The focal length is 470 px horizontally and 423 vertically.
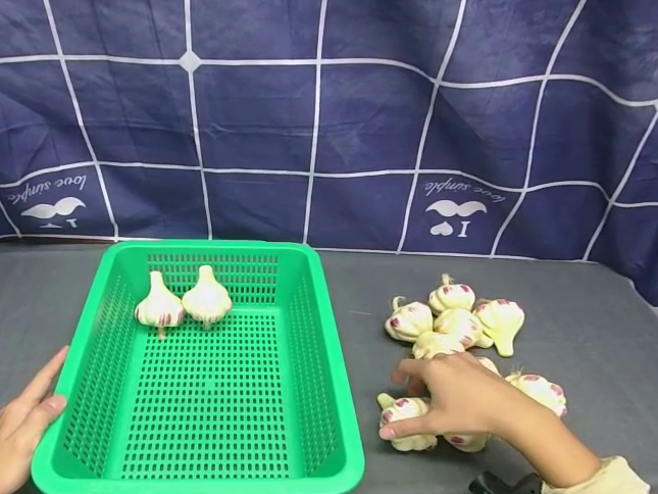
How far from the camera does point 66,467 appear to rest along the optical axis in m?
0.333

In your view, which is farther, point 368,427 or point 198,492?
point 368,427

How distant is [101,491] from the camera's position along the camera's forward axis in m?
0.312

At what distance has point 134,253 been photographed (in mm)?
562

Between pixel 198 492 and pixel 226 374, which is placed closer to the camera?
pixel 198 492

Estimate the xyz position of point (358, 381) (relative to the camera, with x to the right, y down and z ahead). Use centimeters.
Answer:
(3.6, 18.3, 57.5)

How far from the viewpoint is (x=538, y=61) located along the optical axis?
627 millimetres

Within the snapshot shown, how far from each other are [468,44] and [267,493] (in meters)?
0.531

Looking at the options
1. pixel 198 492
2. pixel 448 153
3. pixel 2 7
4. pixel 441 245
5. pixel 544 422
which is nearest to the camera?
pixel 198 492

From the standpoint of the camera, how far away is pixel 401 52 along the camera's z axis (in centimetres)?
58.2

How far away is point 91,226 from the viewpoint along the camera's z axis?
27.25 inches

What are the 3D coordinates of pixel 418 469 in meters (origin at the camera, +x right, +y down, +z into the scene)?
(0.092, 0.254, 0.483)

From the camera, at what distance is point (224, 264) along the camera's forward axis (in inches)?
23.68

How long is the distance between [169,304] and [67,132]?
29.4 centimetres

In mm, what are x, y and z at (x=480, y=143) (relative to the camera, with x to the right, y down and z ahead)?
(189, -144, 661)

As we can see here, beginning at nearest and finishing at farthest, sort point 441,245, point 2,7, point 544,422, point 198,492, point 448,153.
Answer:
point 198,492
point 544,422
point 2,7
point 448,153
point 441,245

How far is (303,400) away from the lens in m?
0.494

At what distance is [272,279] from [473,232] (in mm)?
349

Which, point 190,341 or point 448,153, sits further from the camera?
point 448,153

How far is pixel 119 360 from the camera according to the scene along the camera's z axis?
1.621 ft

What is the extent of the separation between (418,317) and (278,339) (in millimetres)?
177

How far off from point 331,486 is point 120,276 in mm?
360

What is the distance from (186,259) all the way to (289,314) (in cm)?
15.5
